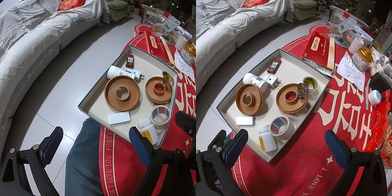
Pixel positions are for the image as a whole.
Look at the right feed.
Judging by depth only, is the plug adapter at x=271, y=80 nearer to the viewer than the point at x=335, y=56?
yes

Depth of the red tablecloth at x=308, y=158 from the viewer? A rough figure will do. Tell me briefly.
Around 208mm.

Please compute the straight-line distance between the point at x=235, y=62 and the red tablecloth at x=308, y=158. A rough figure will do. Tell me briefly.
1041mm

